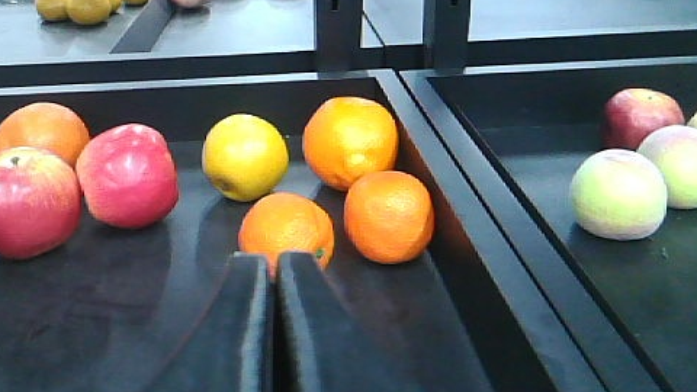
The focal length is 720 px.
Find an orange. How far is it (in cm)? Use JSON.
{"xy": [285, 231], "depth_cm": 53.6}
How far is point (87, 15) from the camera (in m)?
1.26
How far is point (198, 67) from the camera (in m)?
0.91
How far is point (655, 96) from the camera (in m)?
0.75
